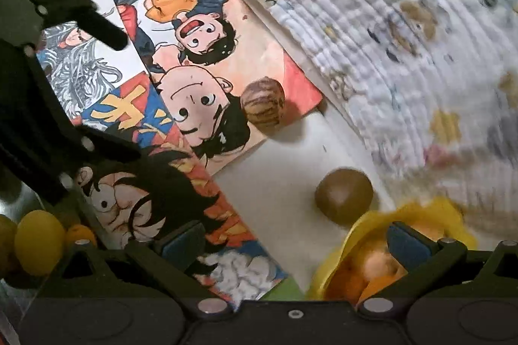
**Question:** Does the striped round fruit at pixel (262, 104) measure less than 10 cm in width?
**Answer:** yes

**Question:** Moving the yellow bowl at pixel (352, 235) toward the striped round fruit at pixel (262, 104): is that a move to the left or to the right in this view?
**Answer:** left

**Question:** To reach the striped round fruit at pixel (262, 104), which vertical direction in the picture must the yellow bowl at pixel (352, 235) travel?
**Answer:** up

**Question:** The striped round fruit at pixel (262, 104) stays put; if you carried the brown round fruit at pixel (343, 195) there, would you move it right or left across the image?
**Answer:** left

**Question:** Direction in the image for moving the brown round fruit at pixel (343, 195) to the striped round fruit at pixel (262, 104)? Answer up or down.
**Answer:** up

